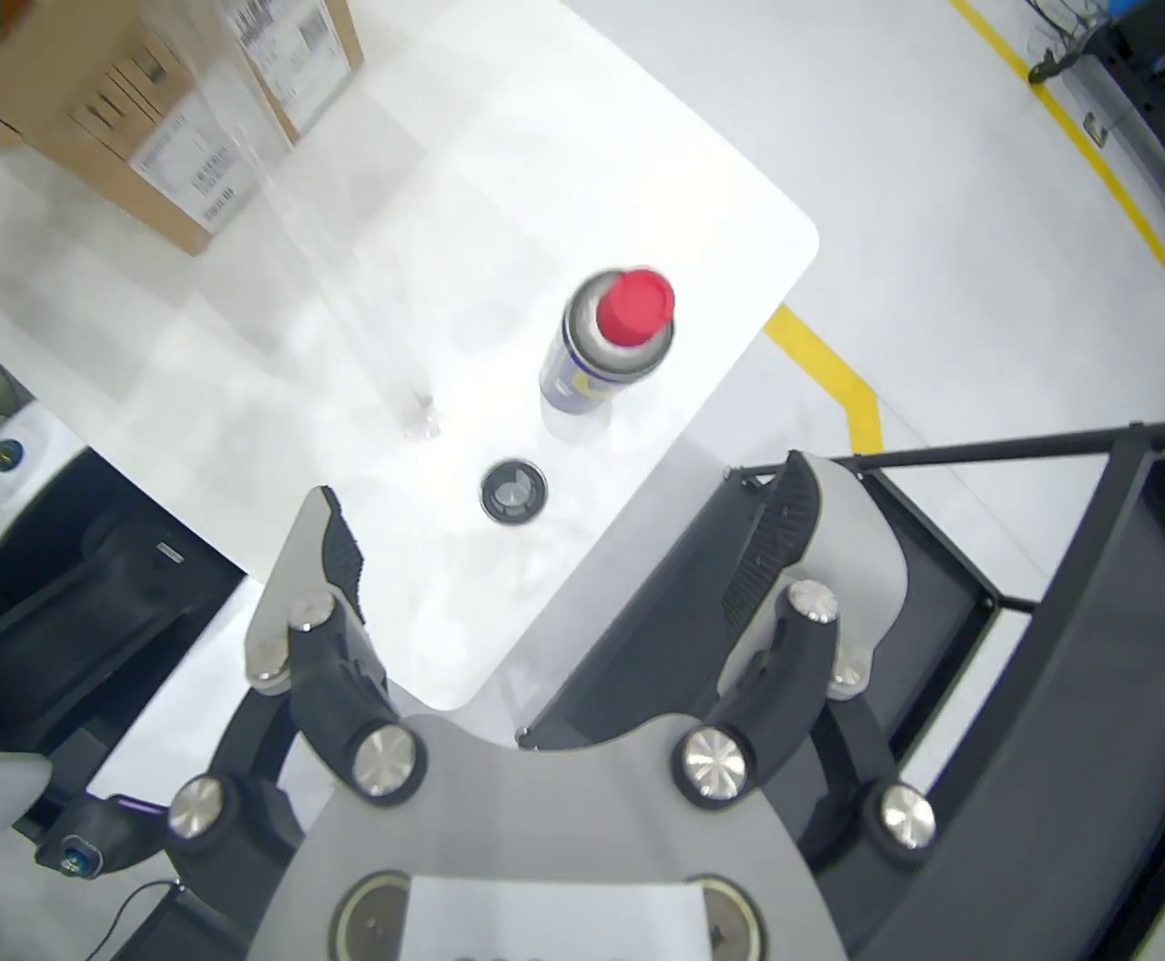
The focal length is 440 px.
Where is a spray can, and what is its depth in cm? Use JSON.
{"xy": [609, 343], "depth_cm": 23.5}
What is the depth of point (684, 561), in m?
1.01
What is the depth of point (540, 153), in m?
0.40
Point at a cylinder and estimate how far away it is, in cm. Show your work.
Location: (512, 492)
Endpoints: (481, 492), (546, 492)
Apparent size = 546 - 481 = 65 px
Actual size: about 5.5 cm
Distance = focal length * actual size / apparent size = 440 * 5.5 / 65 = 37.2 cm
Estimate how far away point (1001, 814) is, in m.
0.28
